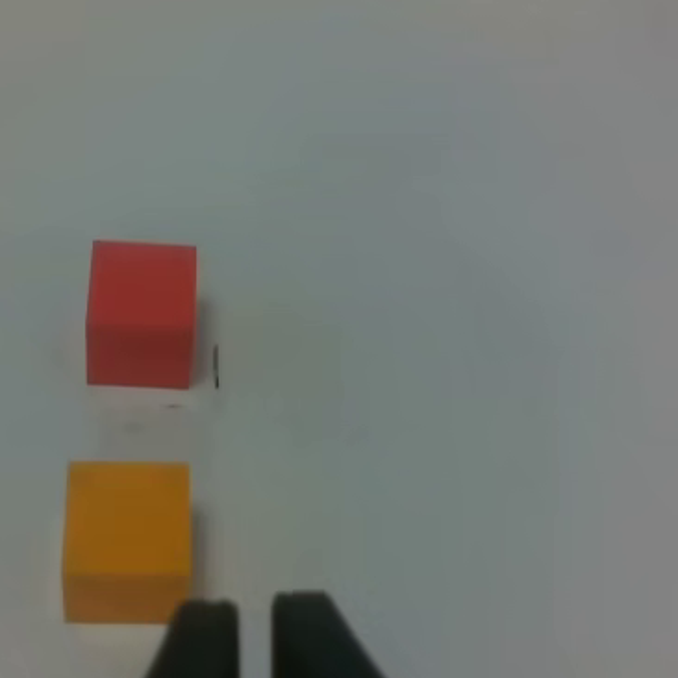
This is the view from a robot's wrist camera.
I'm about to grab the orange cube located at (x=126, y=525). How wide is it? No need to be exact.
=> Edge to edge, the orange cube located at (x=126, y=525) spans 39mm.
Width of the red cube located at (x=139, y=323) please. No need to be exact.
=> The physical width of the red cube located at (x=139, y=323) comes out to 39mm.
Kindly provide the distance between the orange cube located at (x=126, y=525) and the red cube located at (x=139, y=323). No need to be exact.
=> The distance from the orange cube located at (x=126, y=525) to the red cube located at (x=139, y=323) is 83mm.
